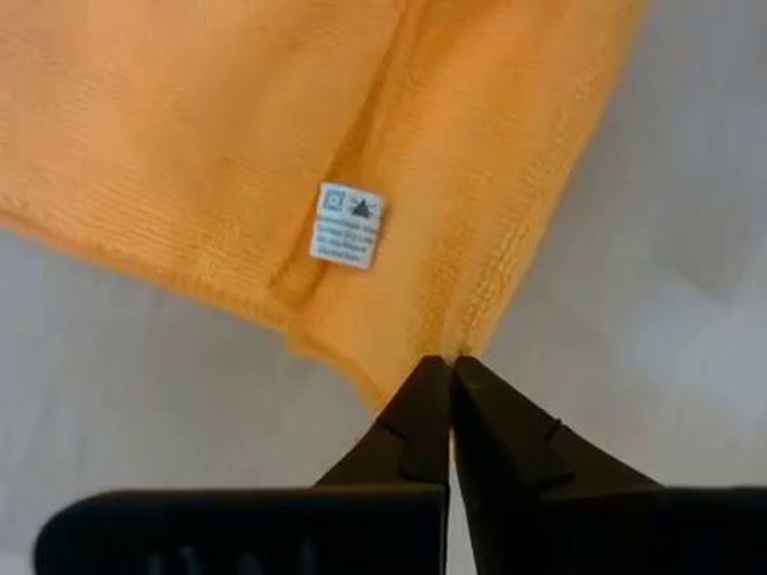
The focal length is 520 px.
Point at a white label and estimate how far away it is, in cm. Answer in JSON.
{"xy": [349, 208], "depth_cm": 14.0}
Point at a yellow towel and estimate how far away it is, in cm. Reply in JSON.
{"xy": [135, 128], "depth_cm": 13.3}
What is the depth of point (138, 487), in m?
0.15
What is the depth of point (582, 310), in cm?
18.2
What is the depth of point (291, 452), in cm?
15.9
